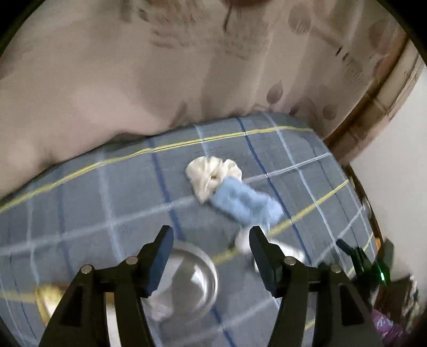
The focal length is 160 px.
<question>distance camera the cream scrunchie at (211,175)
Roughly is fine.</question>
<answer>Approx. 27cm.</answer>
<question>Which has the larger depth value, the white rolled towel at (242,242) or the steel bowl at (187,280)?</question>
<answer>The white rolled towel.</answer>
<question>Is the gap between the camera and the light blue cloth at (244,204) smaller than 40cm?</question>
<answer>Yes.</answer>
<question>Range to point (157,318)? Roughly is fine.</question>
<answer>Approx. 17cm.</answer>
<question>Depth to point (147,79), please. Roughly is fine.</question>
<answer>Approx. 19cm.</answer>
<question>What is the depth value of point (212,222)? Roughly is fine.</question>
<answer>Approx. 26cm.</answer>
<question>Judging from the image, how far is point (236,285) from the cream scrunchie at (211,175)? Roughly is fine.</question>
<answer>Approx. 19cm.</answer>
